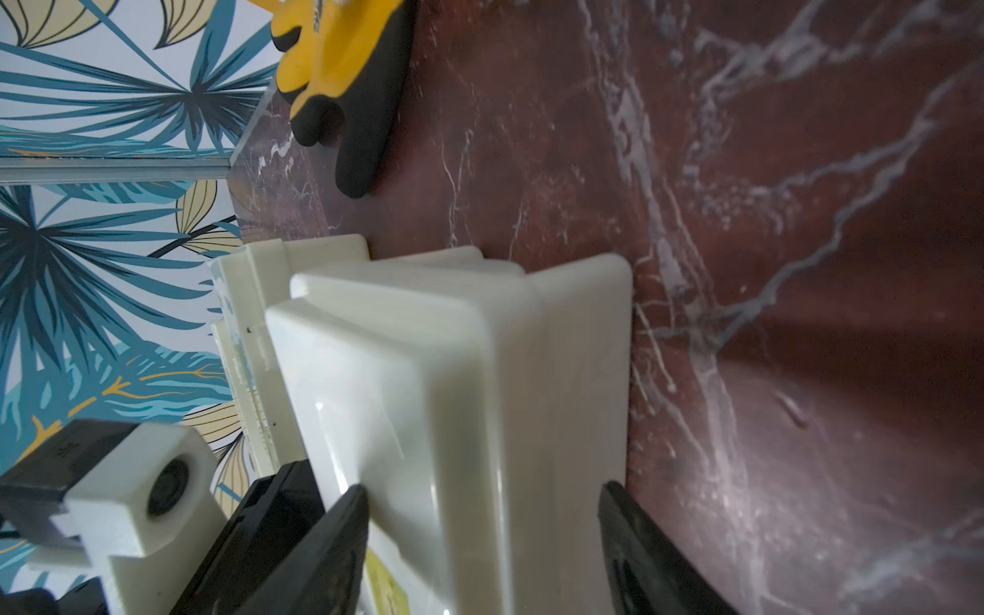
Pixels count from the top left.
(1) What would it take, sideways and vertically, for the arm to point at the yellow label at column 387, row 594?
Solution: Shift 1.2 inches to the left and 1.3 inches down.
(2) Need depth of the yellow label at column 387, row 594 from the camera.
Solution: Looks like 4.2 inches.
